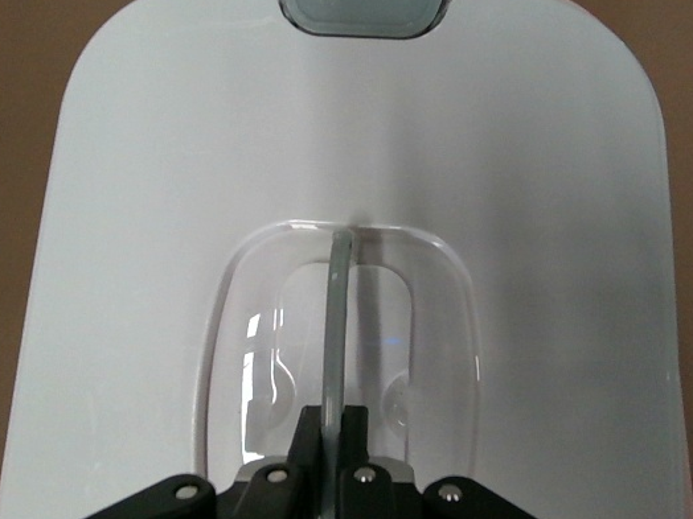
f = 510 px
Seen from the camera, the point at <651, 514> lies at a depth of 0.169 m.
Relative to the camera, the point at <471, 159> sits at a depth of 0.191 m.
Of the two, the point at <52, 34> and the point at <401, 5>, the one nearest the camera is the point at <401, 5>.
